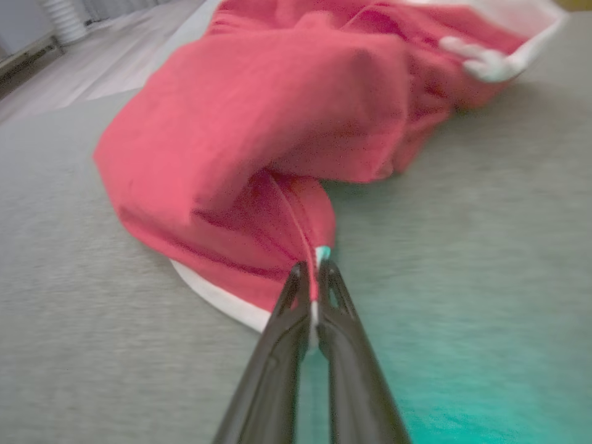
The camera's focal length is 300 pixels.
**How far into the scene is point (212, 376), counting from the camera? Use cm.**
10.0 cm

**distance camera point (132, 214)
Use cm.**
12.4 cm

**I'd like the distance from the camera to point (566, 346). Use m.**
0.084 m

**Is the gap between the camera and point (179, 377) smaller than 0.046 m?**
no

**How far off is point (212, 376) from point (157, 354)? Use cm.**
2.4 cm

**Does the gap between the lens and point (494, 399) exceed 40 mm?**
yes

